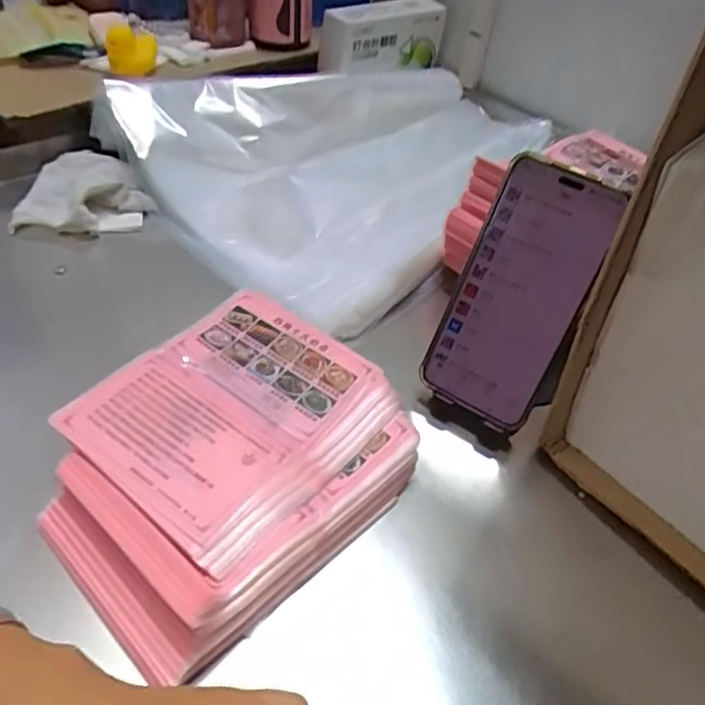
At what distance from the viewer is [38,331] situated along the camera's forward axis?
669mm

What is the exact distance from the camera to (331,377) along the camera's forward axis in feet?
1.287

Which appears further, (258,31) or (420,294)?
(258,31)

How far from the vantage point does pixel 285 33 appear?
686 mm

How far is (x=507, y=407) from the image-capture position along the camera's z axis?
40.6 cm

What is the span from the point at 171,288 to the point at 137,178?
10.3 centimetres

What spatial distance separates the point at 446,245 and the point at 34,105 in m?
0.372

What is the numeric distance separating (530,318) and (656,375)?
83mm

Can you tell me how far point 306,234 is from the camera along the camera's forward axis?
535 mm

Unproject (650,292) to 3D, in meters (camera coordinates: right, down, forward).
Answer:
(0.152, -0.031, 0.318)

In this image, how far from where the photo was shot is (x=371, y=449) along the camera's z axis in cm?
36.9

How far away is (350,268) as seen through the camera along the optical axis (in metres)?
0.526

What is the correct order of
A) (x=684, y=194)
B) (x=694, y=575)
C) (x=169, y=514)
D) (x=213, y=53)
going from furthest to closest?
1. (x=213, y=53)
2. (x=694, y=575)
3. (x=169, y=514)
4. (x=684, y=194)

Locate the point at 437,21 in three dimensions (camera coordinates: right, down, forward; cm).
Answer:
(10.1, -39.4, 73.8)

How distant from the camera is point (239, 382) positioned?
0.387 meters

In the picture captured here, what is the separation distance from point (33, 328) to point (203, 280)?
0.236 m

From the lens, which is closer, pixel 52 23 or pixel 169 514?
pixel 169 514

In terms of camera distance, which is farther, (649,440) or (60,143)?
(60,143)

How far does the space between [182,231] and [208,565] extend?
32.8 cm

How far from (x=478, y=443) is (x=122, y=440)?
226mm

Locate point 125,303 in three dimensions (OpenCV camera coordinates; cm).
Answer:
(-22.7, -4.9, 62.0)

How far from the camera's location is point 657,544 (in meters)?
0.363

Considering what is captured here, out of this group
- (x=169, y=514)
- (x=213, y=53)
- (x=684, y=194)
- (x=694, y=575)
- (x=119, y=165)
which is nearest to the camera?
(x=684, y=194)
